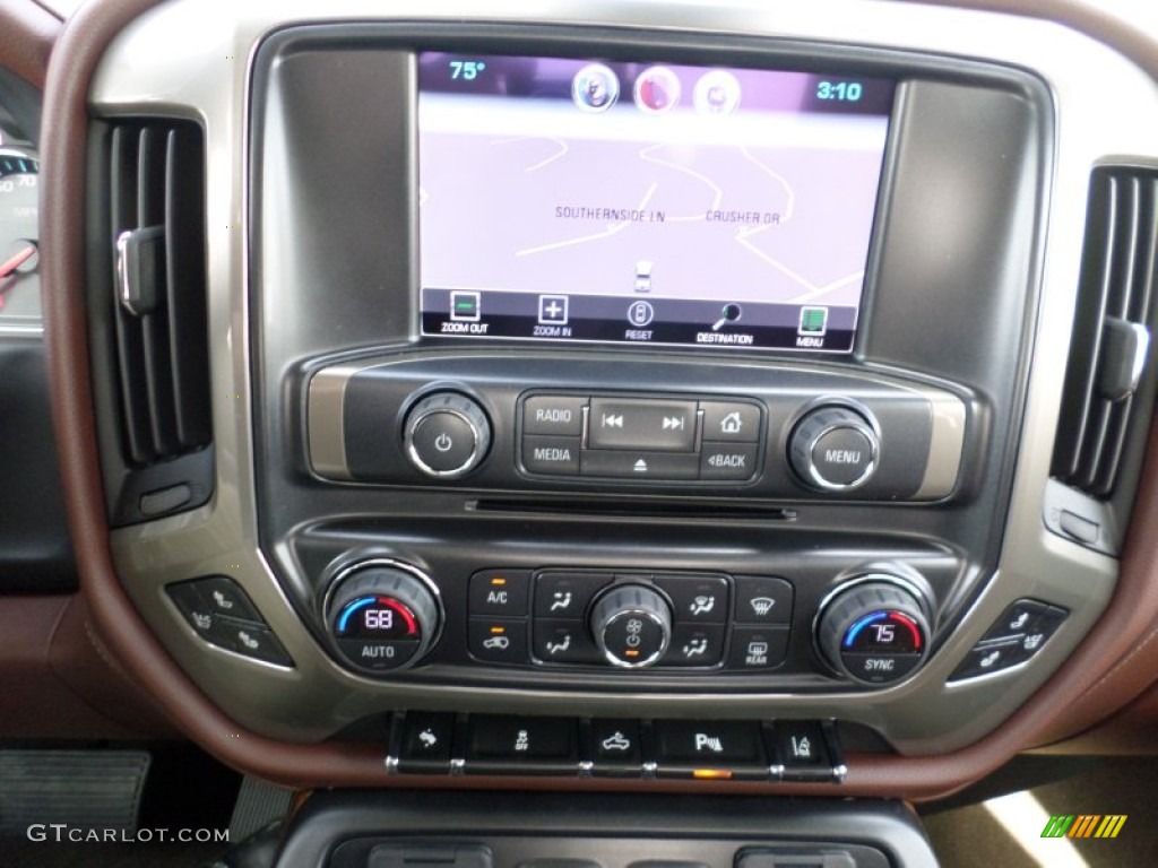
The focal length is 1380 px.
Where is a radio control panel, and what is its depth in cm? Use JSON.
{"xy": [633, 428], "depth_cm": 51.7}
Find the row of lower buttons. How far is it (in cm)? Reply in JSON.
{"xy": [614, 746], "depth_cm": 56.6}
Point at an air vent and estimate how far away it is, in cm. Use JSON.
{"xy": [160, 287], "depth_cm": 51.7}
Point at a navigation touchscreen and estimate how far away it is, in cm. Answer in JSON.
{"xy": [644, 201], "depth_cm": 50.9}
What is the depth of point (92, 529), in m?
0.54
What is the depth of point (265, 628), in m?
0.55
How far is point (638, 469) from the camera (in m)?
0.52
